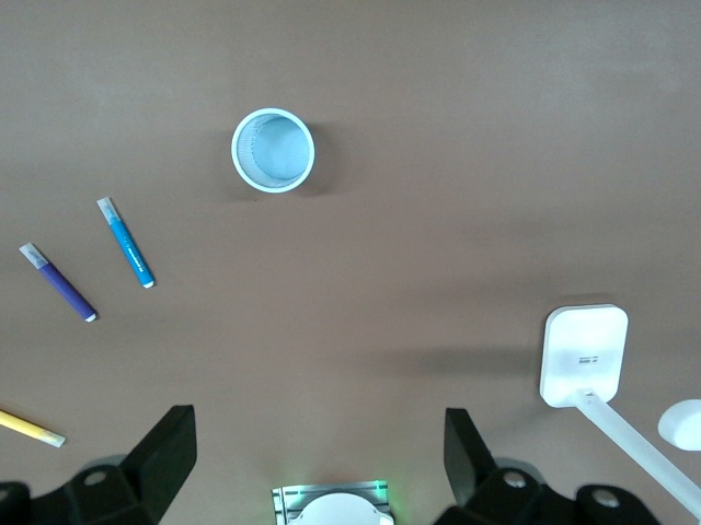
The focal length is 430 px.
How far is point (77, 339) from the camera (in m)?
0.623
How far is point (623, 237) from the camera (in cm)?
60.7
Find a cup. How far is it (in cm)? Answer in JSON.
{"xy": [274, 150], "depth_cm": 55.0}
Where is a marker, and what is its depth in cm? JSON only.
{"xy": [126, 244], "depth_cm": 57.6}
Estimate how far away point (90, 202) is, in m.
0.566
